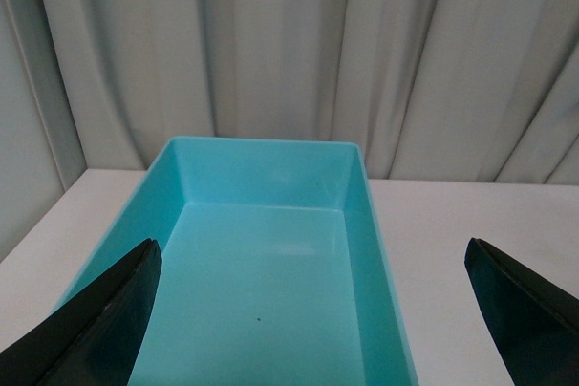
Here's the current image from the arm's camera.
i need the depth for the teal bin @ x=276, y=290
[inches] Leave out the unit.
16
For pointing straight at the teal bin, is the needed shift up or down in the camera frame?
down
